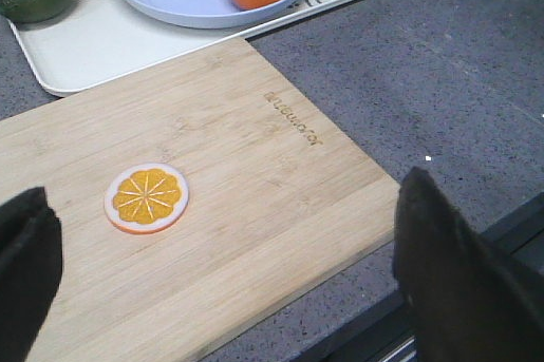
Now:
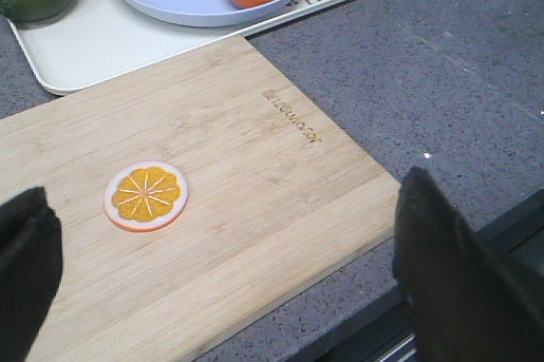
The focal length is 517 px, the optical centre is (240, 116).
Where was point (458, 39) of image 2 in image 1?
[459, 42]
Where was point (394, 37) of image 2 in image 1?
[395, 39]
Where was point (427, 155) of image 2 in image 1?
[428, 158]
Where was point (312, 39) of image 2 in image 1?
[313, 41]
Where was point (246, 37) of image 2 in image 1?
[247, 39]
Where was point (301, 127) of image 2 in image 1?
[302, 129]
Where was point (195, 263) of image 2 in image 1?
[196, 265]
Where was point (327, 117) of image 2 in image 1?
[329, 119]
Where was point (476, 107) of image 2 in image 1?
[477, 109]
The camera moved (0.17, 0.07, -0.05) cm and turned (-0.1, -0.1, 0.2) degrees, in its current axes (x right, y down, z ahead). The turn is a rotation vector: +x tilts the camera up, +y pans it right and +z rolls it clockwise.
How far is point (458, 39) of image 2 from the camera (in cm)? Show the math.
Same point in image 1: (459, 42)
Lens distortion: small
With the camera's turn undone = (459, 42) rotated by (0.1, 0.1, -0.2) degrees = (460, 40)
Shift in x = 460 - 458 = 2 px, too small to triangulate
Estimated depth ≈ 49.9 cm
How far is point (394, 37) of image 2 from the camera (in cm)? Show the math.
Same point in image 1: (395, 39)
Lens distortion: small
With the camera's turn undone = (395, 39) rotated by (0.1, 0.1, -0.2) degrees = (396, 37)
Shift in x = 396 - 394 = 2 px, too small to triangulate
Estimated depth ≈ 50.4 cm
